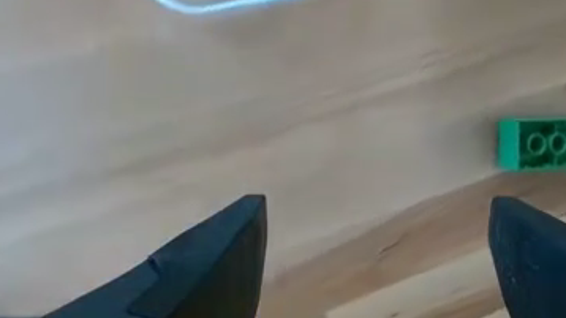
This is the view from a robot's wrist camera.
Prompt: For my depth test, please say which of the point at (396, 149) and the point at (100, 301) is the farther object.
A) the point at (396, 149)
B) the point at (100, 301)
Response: A)

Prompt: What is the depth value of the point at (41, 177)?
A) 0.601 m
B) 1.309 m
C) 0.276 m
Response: C)

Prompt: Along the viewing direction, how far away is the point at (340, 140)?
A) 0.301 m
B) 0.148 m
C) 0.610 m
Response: A)

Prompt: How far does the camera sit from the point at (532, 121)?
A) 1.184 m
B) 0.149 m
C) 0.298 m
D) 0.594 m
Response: C)

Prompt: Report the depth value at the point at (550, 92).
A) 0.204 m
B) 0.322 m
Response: B)

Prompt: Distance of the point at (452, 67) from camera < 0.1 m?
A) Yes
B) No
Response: B)

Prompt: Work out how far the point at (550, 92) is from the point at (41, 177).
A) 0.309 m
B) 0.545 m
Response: A)

